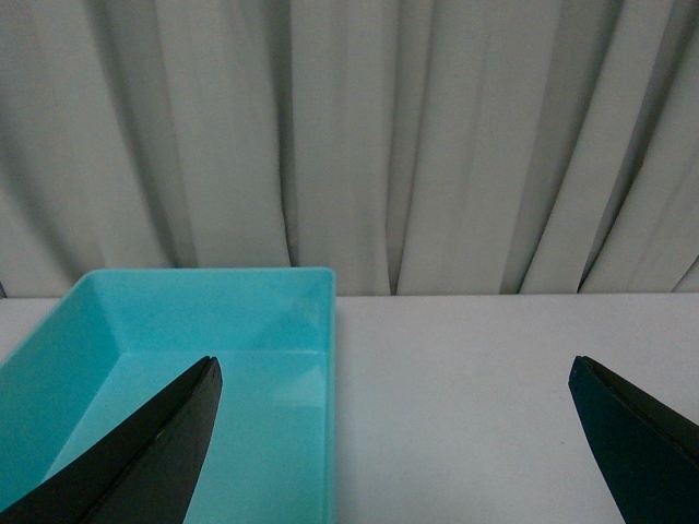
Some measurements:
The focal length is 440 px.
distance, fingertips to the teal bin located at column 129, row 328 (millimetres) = 424
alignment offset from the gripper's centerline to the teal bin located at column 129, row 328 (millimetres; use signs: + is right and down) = [-237, 210]
